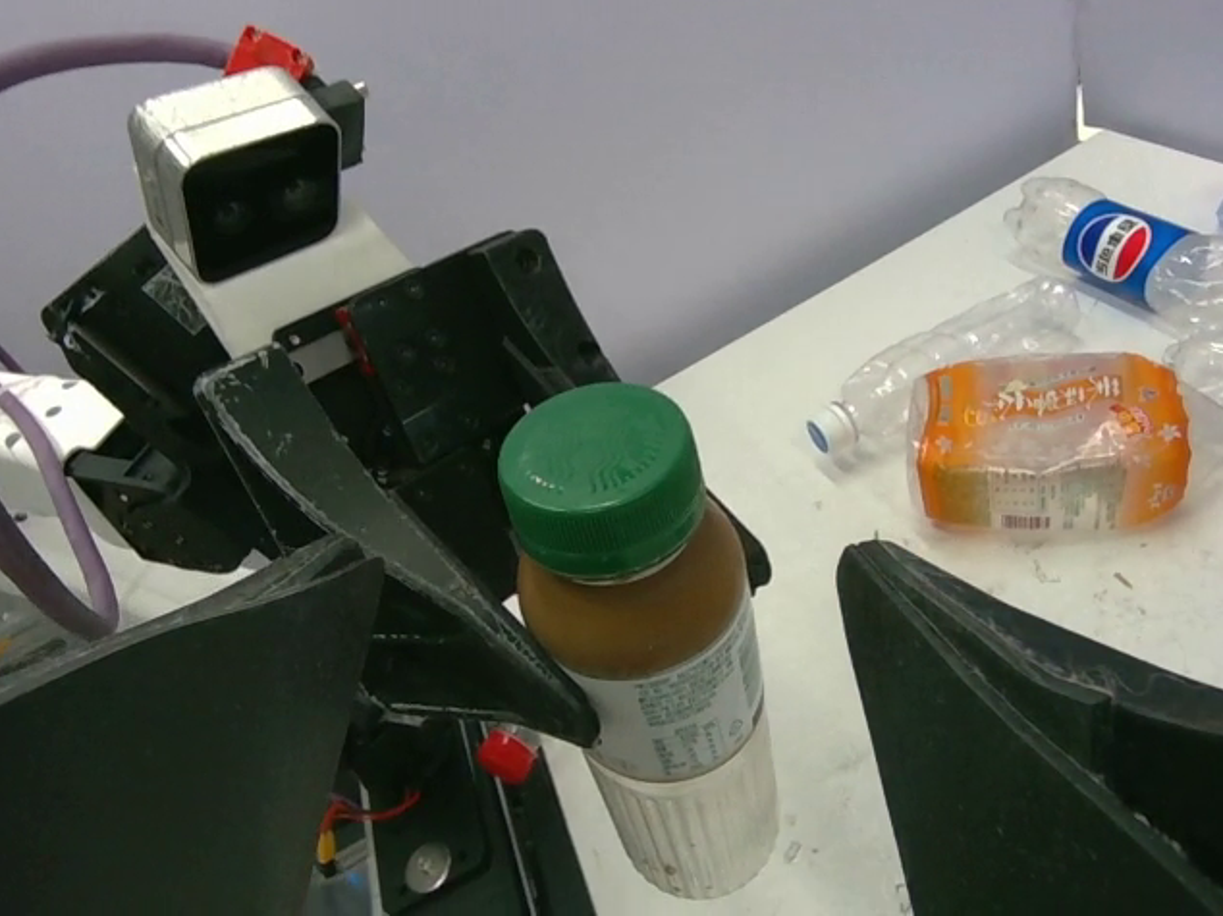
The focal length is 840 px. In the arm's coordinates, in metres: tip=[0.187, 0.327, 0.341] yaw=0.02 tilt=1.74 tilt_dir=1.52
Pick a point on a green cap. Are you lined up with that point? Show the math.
Green cap: pixel (597, 458)
Going straight down, the gripper lands at: (679, 677)
Gap right in the picture ≈ 0.000 m
Gap up in the picture ≈ 0.020 m
Picture right, in the arm's axes = (cos(yaw), sin(yaw)) = (cos(0.02), sin(0.02)) = (1.000, 0.020)
Picture up, in the arm's axes = (-sin(yaw), cos(yaw)) = (-0.020, 1.000)
Move = gap right * picture right + gap up * picture up = 0.000 * (1.000, 0.020) + 0.020 * (-0.020, 1.000) = (0.000, 0.020) m
Target = tip + move = (0.187, 0.327) + (0.000, 0.020) = (0.187, 0.347) m
Distance to move = sqrt(0.000^2 + 0.020^2) = 0.02000 m
Lined up (within 0.02 m)? 0.02000 >= 0.02, so no
